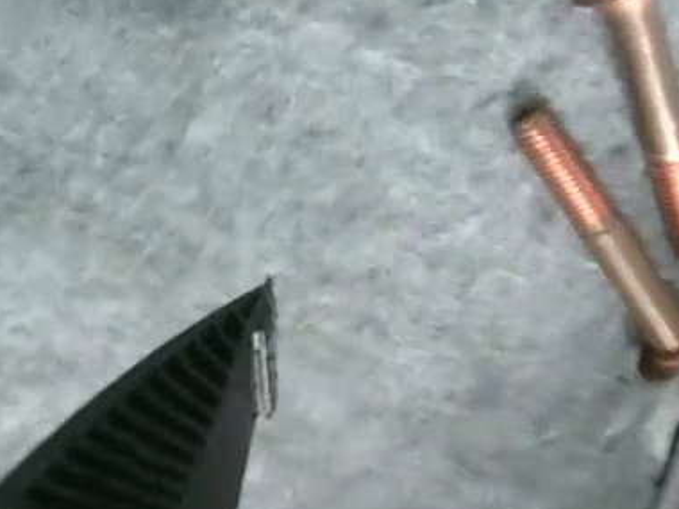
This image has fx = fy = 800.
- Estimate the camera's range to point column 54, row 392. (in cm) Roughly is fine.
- ~18 centimeters.
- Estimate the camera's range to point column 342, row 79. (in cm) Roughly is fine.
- ~16 centimeters.
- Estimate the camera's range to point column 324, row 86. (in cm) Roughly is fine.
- ~16 centimeters.
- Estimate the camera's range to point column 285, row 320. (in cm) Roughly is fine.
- ~18 centimeters.
